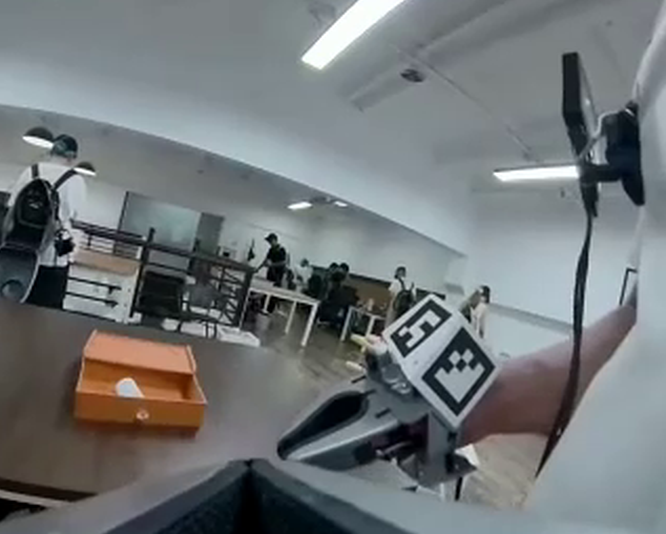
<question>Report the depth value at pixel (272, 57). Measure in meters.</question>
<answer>3.278 meters.</answer>
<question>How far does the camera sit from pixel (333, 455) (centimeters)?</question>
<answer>About 23.7 centimeters from the camera.</answer>
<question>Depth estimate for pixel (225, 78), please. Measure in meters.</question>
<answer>3.248 meters from the camera.</answer>
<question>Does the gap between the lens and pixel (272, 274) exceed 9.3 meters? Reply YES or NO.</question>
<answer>NO</answer>
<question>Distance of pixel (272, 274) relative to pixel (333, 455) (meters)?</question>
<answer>That's roughly 4.874 meters.</answer>
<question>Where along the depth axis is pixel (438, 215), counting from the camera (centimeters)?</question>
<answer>Estimated at 521.5 centimeters.</answer>
